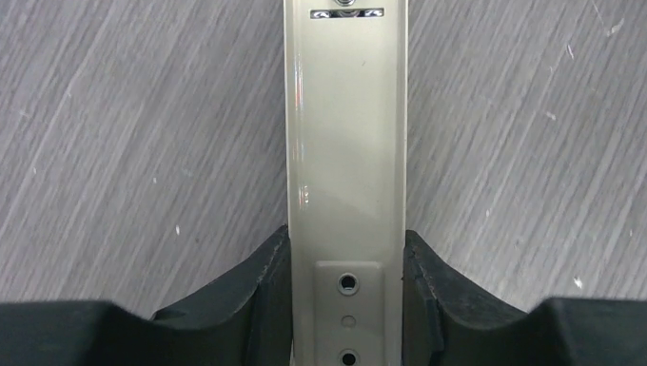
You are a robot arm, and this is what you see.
Q1. Is the surface at 205,225 farther from the camera than the surface at 295,304, or is it the other way around?
[A] the surface at 205,225
[B] the surface at 295,304
A1. [A] the surface at 205,225

Q2. What is the depth value of the surface at 512,67?
[A] 0.10 metres
[B] 0.15 metres
[C] 0.06 metres
A2. [B] 0.15 metres

Q3. How far away from the viewer does the surface at 257,172 sit?
[A] 0.24 metres
[B] 0.36 metres
[C] 0.16 metres
[D] 0.54 metres
A3. [C] 0.16 metres

Q4. Check: the surface at 134,280 nearer than 0.31 metres to camera?
[A] No
[B] Yes
A4. [B] Yes

Q5. In the actual world, the surface at 205,225 is how far from the surface at 512,67?
[A] 0.06 metres
[B] 0.03 metres
[C] 0.28 metres
[D] 0.13 metres
A5. [D] 0.13 metres

Q6. From where this photo was taken, how far away is the surface at 284,190?
[A] 0.92 metres
[B] 0.29 metres
[C] 0.51 metres
[D] 0.16 metres
A6. [D] 0.16 metres

